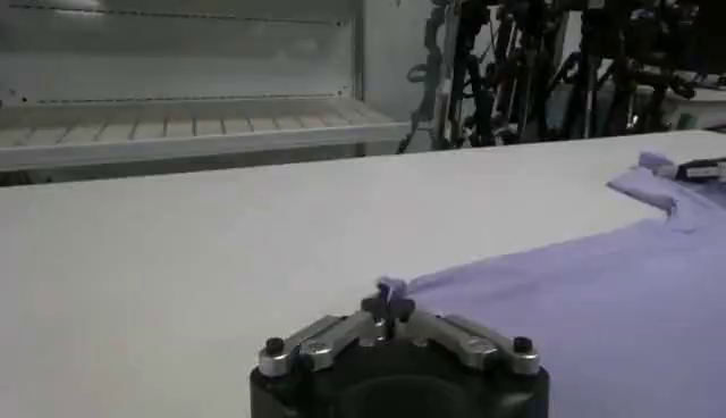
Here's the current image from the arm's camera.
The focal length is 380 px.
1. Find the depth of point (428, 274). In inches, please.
10.2
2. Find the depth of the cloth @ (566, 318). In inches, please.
8.9
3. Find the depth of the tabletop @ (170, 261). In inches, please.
10.3
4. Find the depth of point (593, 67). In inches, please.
49.0
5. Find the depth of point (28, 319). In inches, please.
8.1
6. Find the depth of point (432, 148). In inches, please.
33.9
